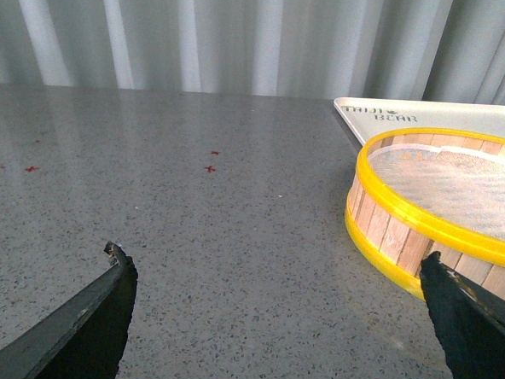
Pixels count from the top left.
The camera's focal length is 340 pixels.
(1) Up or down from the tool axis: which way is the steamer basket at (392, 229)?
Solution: down
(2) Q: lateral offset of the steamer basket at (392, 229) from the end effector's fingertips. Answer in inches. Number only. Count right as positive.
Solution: 4.0
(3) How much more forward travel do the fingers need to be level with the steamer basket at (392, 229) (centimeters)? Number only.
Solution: 12.7
